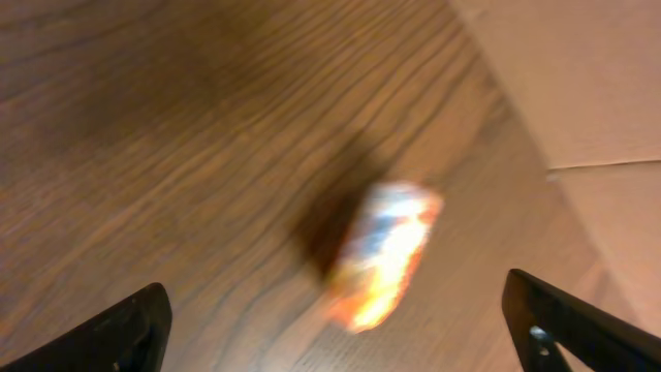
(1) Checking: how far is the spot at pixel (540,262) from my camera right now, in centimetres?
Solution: approx. 28 centimetres
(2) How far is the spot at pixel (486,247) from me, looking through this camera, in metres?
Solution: approx. 0.25 metres
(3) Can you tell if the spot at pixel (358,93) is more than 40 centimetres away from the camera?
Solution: nope
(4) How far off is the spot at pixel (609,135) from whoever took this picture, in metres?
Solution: approx. 0.24 metres
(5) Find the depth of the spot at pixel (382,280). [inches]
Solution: approx. 7 inches
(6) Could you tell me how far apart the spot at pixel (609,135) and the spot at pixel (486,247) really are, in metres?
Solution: approx. 0.12 metres
